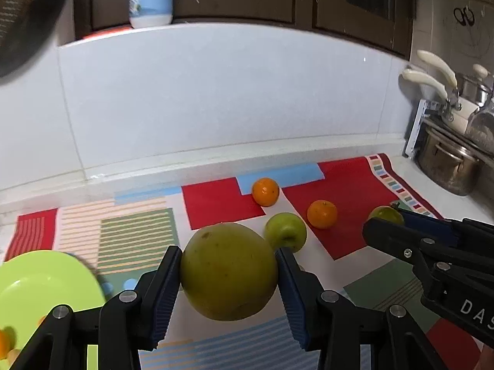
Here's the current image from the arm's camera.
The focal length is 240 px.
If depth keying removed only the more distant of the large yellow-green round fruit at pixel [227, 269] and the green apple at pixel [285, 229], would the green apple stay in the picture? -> No
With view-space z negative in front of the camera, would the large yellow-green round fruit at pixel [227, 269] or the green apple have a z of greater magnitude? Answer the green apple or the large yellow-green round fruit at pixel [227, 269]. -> The green apple
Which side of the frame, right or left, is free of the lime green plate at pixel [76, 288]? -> Right
